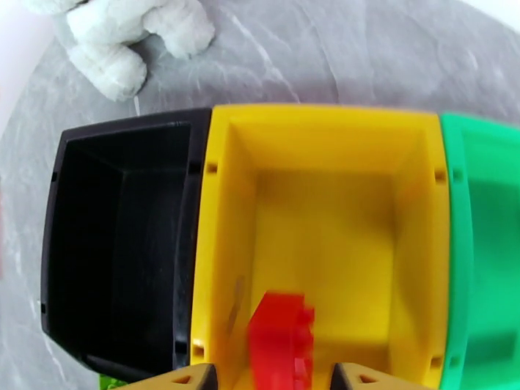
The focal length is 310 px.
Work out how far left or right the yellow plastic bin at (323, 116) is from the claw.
2.3 cm right

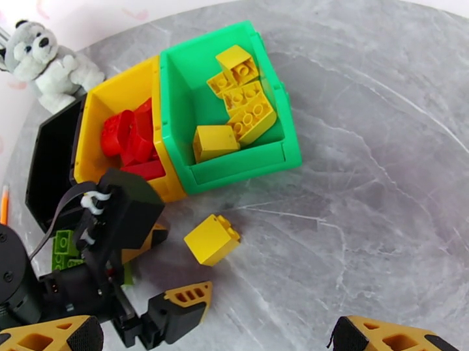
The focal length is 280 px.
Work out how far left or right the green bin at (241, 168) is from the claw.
2.3 cm right

